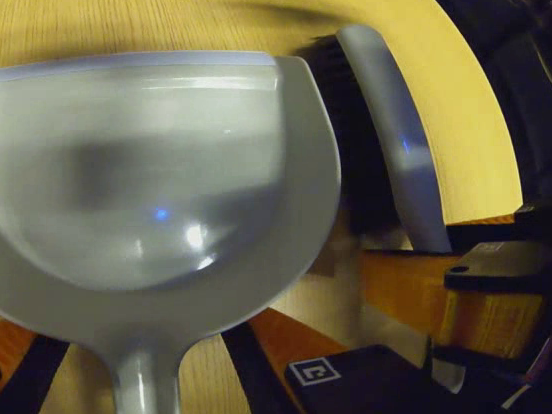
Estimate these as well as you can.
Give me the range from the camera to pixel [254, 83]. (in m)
0.155 meters
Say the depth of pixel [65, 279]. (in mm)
116 millimeters
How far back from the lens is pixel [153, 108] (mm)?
134 millimeters
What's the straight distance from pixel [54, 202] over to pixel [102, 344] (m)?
0.076 meters
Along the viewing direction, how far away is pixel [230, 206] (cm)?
15.3 centimeters
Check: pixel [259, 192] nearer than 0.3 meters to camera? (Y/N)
Y
